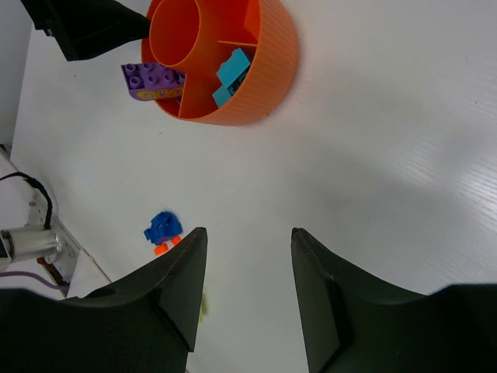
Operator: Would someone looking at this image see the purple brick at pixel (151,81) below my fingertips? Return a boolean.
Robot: false
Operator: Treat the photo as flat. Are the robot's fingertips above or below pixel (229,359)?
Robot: above
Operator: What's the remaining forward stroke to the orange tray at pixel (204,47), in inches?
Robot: 7.0 in
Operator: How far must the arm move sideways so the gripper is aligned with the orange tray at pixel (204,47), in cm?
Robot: 3.7 cm to the left
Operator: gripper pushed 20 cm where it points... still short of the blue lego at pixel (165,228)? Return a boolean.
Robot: false
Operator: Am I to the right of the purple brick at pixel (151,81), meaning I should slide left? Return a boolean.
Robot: true
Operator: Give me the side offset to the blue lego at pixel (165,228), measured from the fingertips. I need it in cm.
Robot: 12.2 cm to the left
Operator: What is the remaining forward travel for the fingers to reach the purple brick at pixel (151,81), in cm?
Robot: 19.1 cm
